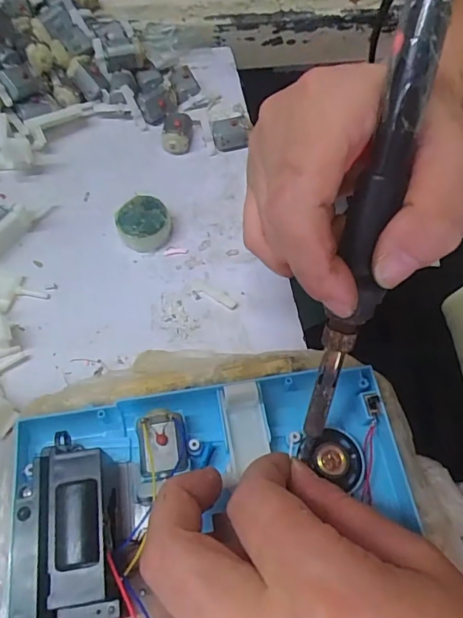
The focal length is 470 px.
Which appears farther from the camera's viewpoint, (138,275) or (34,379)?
(138,275)

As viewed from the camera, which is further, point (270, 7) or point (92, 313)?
point (270, 7)

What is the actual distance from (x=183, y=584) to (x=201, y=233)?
0.696 feet

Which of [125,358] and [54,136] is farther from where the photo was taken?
[54,136]

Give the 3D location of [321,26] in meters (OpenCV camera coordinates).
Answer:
(0.078, -0.244, 0.405)

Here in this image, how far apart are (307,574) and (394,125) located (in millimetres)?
140

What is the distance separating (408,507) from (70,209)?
10.29 inches

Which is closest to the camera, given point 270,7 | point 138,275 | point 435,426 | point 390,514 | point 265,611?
point 265,611

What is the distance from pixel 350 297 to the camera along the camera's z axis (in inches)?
6.32

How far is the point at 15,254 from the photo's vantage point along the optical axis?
0.957 ft

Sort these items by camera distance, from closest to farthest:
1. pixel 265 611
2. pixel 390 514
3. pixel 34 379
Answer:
pixel 265 611
pixel 390 514
pixel 34 379

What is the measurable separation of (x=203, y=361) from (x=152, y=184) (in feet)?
0.501

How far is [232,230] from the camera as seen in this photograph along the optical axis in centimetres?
30.8

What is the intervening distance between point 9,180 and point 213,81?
0.172 m

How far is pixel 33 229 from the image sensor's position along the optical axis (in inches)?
11.87

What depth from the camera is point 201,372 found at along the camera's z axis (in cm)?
22.0

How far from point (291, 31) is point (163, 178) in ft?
0.634

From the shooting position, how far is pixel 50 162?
328 millimetres

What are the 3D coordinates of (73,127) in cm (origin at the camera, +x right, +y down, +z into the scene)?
(-11.6, -13.3, 34.3)

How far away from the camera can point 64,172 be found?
32.4cm

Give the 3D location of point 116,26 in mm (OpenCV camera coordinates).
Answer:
(-90, -219, 365)

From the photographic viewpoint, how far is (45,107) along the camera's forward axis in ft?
1.083

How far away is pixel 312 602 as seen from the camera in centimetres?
12.6
